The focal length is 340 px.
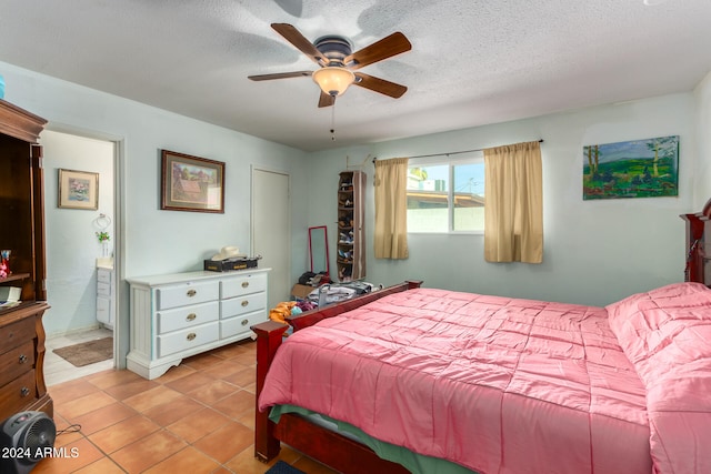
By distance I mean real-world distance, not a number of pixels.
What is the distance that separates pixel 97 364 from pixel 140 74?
256cm

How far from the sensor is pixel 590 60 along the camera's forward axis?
2252 millimetres

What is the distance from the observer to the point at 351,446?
151 cm

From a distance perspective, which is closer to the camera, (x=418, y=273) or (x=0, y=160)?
(x=0, y=160)

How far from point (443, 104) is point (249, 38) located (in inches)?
70.9

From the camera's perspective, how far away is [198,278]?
3139 mm

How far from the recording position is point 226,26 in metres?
1.89

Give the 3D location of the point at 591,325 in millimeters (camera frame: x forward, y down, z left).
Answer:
(2006, 531, -1411)

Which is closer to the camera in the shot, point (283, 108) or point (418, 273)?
point (283, 108)

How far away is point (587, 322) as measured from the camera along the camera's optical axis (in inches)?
81.8

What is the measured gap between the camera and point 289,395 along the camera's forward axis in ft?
5.37

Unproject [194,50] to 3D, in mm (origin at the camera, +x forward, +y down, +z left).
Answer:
(2154, -1198, 1030)

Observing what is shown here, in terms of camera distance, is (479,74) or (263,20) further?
(479,74)

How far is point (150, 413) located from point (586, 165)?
411 centimetres

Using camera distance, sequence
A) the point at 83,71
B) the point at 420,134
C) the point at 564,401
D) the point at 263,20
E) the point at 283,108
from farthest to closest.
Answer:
1. the point at 420,134
2. the point at 283,108
3. the point at 83,71
4. the point at 263,20
5. the point at 564,401

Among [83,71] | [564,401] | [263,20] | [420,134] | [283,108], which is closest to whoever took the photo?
[564,401]

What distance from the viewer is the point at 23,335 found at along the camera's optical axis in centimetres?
195

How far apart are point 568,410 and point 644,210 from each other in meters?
2.75

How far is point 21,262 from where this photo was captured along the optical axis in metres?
2.06

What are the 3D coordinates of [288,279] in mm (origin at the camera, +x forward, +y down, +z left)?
(4758, 598, 953)

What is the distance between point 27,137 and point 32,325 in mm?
1126

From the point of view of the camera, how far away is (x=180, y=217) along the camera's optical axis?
347 centimetres

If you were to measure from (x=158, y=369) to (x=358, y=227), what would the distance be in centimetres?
257
